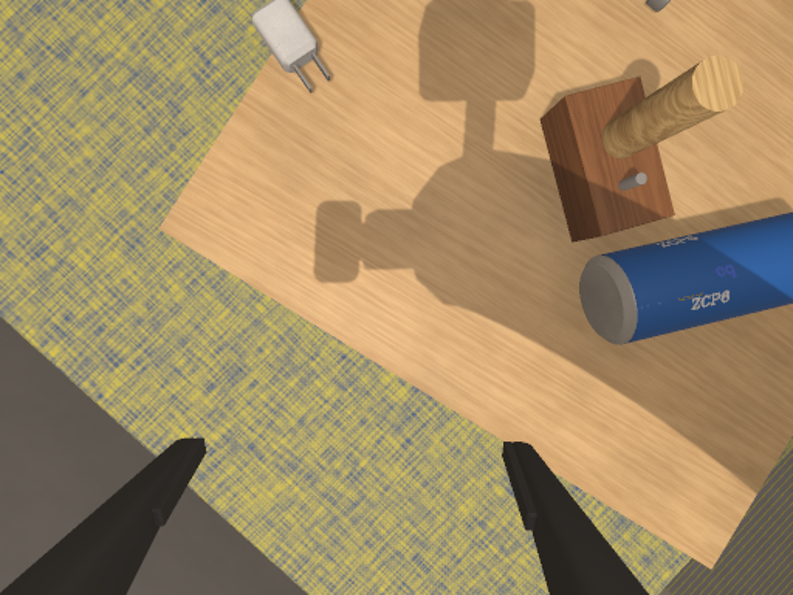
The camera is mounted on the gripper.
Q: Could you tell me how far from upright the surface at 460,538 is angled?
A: roughly 90 deg
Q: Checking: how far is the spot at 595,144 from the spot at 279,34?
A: roughly 7 inches
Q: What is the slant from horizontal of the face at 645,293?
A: roughly 6 deg
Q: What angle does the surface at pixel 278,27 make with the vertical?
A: roughly 90 deg
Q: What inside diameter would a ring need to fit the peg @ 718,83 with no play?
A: roughly 1 inch
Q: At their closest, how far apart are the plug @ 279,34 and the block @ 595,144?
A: roughly 5 inches
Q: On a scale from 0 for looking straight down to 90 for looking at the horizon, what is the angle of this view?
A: roughly 5 deg
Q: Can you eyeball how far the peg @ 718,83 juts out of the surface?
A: roughly 3 inches
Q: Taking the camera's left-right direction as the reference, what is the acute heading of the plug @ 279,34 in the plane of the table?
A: roughly 55 deg
